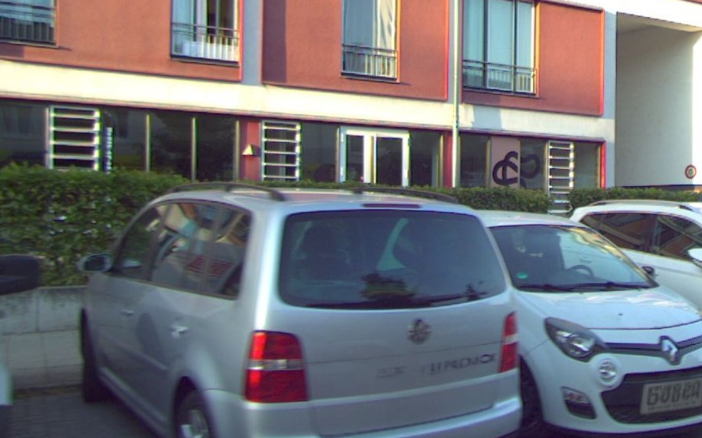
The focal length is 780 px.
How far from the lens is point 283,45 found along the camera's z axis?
17232mm

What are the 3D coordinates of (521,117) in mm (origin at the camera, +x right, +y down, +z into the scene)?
(4361, -2491, 19431)

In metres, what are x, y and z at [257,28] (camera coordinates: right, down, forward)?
(-1.90, -3.90, 17.01)

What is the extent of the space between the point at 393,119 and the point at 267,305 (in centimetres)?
1503

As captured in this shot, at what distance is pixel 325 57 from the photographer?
57.7ft

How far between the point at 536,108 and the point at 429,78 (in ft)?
10.3

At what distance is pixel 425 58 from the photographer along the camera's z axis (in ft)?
60.6

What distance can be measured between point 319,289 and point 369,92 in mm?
14663

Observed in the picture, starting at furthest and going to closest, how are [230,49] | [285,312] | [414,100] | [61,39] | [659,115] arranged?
[659,115], [414,100], [230,49], [61,39], [285,312]

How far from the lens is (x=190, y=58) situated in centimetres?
1657

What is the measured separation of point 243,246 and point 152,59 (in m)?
13.4

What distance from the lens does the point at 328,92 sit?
17.6m

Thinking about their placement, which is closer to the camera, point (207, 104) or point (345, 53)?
point (207, 104)

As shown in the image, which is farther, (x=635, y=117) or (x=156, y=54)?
(x=635, y=117)

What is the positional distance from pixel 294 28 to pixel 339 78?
4.61 ft

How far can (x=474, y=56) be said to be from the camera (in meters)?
19.2

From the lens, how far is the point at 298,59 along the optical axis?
17396mm

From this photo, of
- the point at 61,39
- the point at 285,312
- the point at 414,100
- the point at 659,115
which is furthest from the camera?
the point at 659,115

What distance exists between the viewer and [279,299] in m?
3.61

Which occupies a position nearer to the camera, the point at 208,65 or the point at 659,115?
the point at 208,65

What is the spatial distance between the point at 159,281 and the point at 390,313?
1.52 m

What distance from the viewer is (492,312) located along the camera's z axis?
4.03m

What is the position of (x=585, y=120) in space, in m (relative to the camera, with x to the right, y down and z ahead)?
(6.29, -2.56, 20.17)
